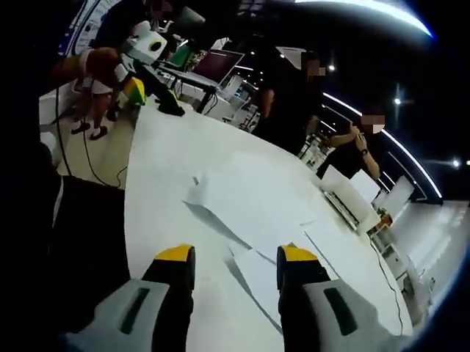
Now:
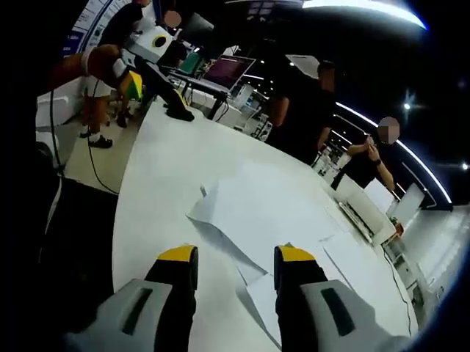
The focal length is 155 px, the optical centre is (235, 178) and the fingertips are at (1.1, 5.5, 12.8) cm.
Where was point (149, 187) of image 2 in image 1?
[150, 178]
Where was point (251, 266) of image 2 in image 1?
[237, 242]
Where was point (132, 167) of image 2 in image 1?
[133, 164]
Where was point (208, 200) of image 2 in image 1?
[200, 188]
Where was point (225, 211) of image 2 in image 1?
[216, 196]
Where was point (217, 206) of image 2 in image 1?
[209, 192]
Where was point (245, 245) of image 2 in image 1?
[232, 224]
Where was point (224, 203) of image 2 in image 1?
[216, 190]
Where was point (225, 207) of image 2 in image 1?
[215, 193]
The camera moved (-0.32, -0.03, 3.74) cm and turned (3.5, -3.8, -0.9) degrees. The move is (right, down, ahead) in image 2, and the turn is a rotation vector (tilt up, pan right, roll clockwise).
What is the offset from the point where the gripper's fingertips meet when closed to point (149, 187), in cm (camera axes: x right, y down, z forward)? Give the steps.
Same point in image 1: (150, 178)
Lens distortion: too large to triangulate
Estimated depth: about 17.6 cm
Right of the camera: about -11.0 cm
Down from the camera: about 1.2 cm
From the fingertips = (right, down, depth) - fingertips = (-11.0, 1.2, 17.6) - (1.1, 5.5, 12.8) = (-12.1, -4.3, 4.8) cm
Between the fingers? no
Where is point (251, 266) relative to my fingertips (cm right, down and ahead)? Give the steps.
Same point in image 1: (237, 242)
Lens distortion: too large to triangulate
Estimated depth: about 15.5 cm
Right of the camera: about 1.8 cm
Down from the camera: about 10.1 cm
From the fingertips = (right, down, depth) - fingertips = (1.8, 10.1, 15.5) - (1.1, 5.5, 12.8) = (0.7, 4.6, 2.7) cm
Between the fingers? no
